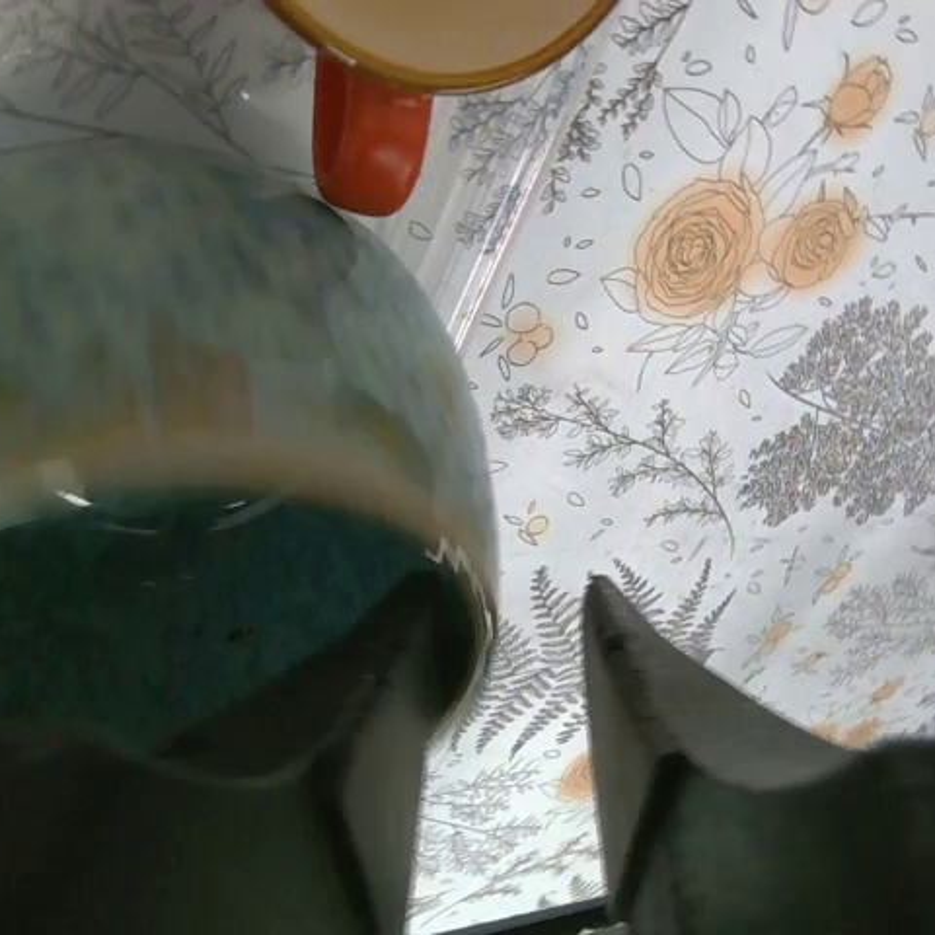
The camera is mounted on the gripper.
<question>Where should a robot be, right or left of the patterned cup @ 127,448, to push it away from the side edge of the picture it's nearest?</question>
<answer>left</answer>
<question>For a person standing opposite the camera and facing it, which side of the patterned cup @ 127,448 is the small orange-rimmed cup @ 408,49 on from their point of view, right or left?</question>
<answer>left</answer>
